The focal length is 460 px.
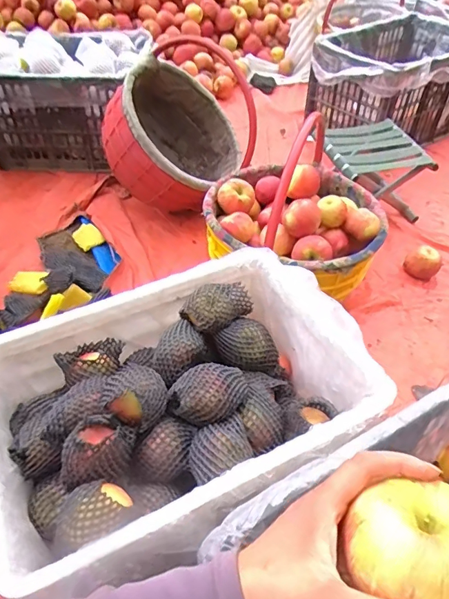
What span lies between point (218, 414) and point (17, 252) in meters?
0.860

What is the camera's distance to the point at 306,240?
93.6 centimetres

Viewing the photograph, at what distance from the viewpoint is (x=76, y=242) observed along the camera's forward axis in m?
1.235

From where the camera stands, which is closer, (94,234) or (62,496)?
(62,496)

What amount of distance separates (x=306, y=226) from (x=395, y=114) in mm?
790

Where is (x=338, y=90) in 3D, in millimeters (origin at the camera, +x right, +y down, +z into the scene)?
(377, -694, 1566)

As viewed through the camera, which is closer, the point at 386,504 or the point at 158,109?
the point at 386,504

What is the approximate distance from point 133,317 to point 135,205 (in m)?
0.735

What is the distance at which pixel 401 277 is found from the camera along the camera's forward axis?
1.174m

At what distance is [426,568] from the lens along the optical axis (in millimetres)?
225

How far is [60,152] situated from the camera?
1538mm

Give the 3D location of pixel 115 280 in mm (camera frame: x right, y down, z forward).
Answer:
(-262, -45, 1095)

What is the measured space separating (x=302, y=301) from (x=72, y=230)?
0.825 metres

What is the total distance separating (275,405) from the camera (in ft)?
2.063

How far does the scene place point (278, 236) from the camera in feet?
3.112

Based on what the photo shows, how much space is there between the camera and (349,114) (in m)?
1.582

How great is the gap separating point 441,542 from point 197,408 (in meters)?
0.367

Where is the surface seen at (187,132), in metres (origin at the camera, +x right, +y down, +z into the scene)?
(-0.115, -0.521, 1.449)

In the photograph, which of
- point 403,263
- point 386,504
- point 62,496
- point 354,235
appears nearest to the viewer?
point 386,504

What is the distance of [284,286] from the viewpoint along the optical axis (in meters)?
0.729

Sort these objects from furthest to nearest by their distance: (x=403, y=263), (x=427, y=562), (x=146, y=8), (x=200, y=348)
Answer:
(x=146, y=8)
(x=403, y=263)
(x=200, y=348)
(x=427, y=562)

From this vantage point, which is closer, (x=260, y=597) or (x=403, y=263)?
(x=260, y=597)

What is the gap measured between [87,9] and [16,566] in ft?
7.302
